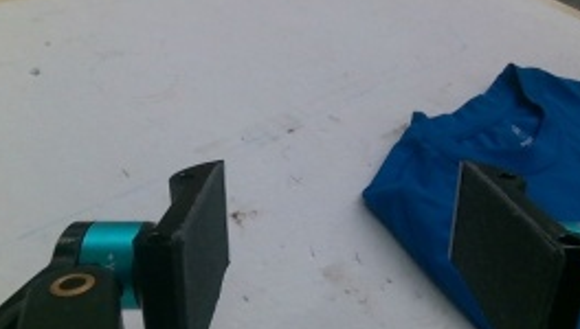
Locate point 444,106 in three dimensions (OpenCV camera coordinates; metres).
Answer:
(0.106, -0.040, 0.328)

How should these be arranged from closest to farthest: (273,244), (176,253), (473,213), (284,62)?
(176,253) < (473,213) < (273,244) < (284,62)

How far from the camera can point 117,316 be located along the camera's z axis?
0.063 meters

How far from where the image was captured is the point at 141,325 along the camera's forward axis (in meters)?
0.172

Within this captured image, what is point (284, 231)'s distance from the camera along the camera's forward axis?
0.718ft

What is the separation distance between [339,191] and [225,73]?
119 mm

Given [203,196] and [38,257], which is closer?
[203,196]

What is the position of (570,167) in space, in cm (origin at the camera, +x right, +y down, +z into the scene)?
(17.5, 0.2, 29.4)

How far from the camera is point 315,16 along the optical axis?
401mm

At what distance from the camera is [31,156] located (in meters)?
0.228

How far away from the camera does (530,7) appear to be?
0.522 metres

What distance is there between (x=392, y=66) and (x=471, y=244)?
10.86 inches

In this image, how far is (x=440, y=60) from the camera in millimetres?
382

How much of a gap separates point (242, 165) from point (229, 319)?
9.0 cm

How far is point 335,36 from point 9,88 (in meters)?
0.230

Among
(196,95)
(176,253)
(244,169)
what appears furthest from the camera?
(196,95)

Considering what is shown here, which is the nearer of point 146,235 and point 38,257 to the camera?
point 146,235

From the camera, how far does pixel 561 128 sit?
0.324 m

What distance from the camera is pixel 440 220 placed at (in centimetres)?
20.9

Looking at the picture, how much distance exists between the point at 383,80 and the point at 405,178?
11.1cm

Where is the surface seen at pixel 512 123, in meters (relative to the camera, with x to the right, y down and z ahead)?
(0.149, -0.027, 0.317)

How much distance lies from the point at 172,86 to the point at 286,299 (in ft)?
0.519

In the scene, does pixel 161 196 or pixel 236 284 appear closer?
pixel 236 284
